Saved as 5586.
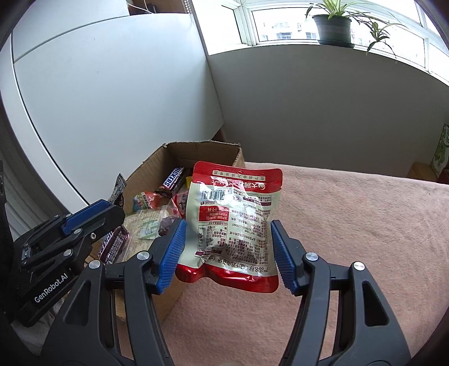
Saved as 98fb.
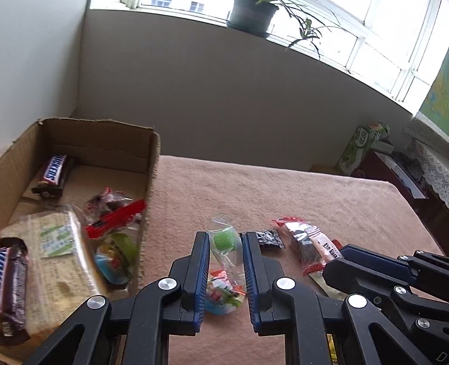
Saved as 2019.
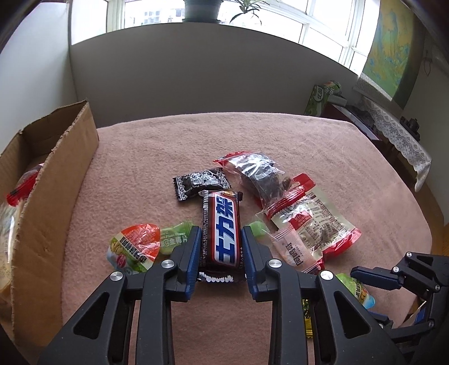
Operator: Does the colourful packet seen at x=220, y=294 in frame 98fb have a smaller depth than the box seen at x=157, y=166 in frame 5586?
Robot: Yes
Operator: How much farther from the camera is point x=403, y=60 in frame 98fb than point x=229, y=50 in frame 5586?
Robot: 37.1 inches
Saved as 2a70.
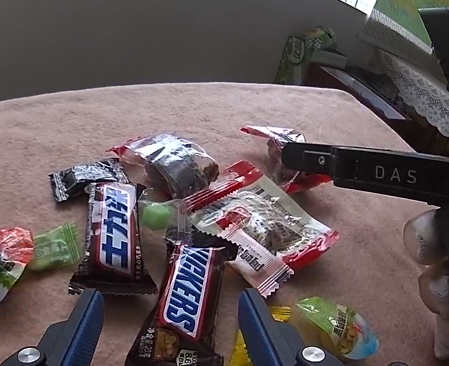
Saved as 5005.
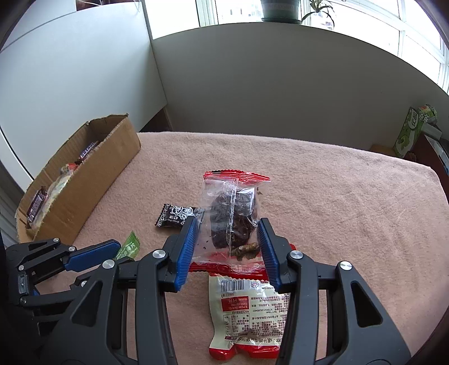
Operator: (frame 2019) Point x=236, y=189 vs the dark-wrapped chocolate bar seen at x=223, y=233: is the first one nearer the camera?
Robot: No
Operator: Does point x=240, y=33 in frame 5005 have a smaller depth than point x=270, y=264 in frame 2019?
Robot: No
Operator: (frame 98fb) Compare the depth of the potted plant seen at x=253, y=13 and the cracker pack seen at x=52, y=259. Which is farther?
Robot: The potted plant
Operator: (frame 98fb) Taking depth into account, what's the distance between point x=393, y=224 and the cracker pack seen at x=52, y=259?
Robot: ~20.3 inches
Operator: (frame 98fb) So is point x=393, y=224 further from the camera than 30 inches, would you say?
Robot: No
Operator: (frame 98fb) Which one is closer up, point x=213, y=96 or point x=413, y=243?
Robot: Point x=413, y=243
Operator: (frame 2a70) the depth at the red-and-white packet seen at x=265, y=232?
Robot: ~6.9 inches
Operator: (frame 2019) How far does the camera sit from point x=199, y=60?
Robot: ~20.0 inches
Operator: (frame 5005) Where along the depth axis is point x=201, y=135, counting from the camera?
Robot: ~10.3 inches
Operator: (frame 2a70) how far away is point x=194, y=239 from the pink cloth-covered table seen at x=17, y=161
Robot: ~5.6 inches
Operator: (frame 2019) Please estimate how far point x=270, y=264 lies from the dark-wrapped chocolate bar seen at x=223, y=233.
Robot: ~1.7 inches
